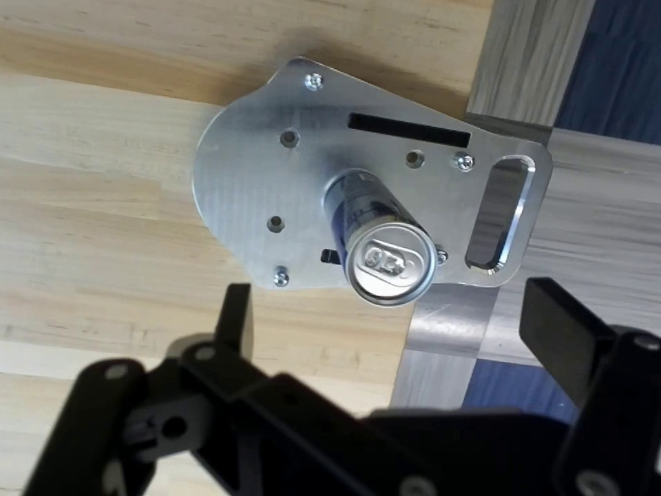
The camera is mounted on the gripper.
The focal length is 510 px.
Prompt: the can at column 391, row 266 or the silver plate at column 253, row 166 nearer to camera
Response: The can.

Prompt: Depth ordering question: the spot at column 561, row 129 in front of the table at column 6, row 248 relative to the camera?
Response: No.

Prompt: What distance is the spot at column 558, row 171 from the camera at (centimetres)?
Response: 122cm.

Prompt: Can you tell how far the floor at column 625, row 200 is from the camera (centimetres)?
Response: 127cm.

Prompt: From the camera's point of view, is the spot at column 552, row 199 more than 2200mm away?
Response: No.

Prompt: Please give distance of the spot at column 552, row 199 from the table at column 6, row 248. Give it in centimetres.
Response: 116cm.

